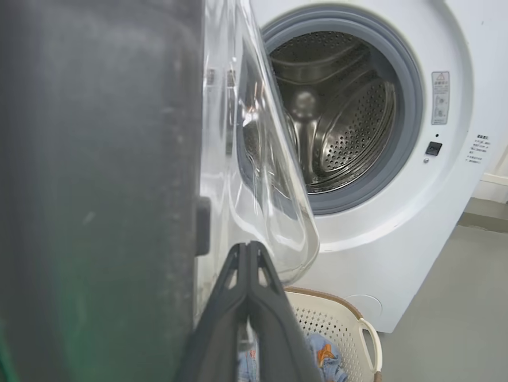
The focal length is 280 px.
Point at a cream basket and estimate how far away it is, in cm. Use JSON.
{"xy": [328, 317], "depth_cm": 58.8}
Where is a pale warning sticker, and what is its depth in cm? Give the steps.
Position in the image: (441, 76)
Edges: (440, 72), (440, 123)
Size in the image = 123 - 72 = 51 px
True size ≈ 7.8 cm
Depth = focal length · true size / size in the image = 280 · 7.8 / 51 = 42.8 cm
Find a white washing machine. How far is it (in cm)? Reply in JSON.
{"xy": [402, 73], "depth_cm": 41.6}
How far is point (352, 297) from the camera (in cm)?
60.7
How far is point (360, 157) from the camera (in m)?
0.504
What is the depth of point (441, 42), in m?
0.391
